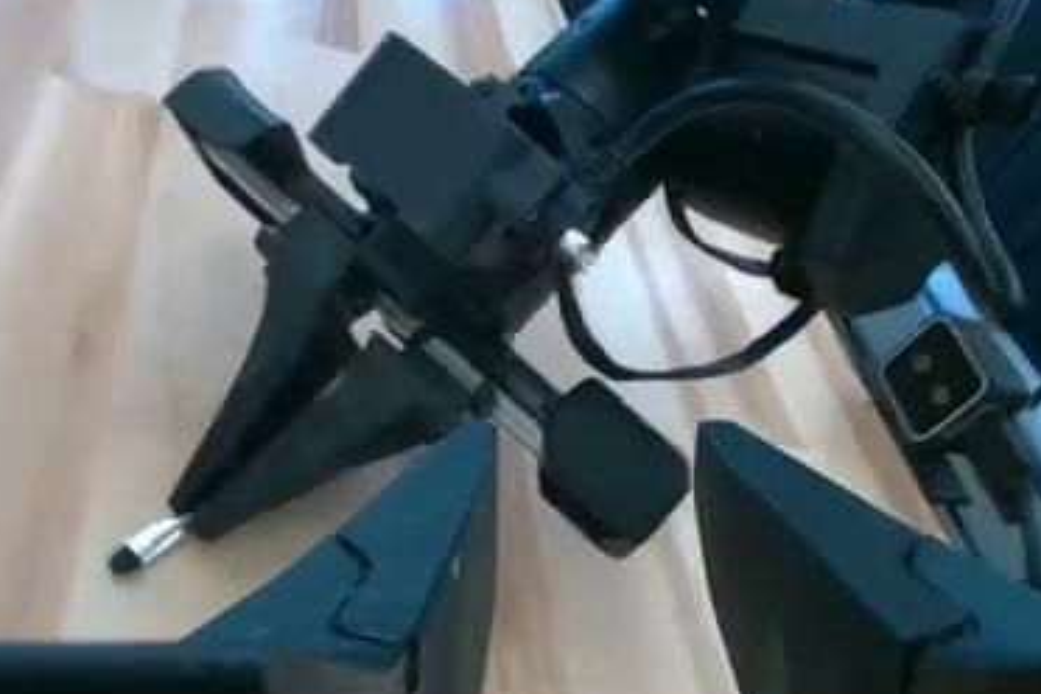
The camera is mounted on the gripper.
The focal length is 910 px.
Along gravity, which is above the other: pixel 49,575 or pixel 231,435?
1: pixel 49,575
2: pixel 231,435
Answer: 2
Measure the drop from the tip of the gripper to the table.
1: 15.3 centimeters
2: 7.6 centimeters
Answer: 1
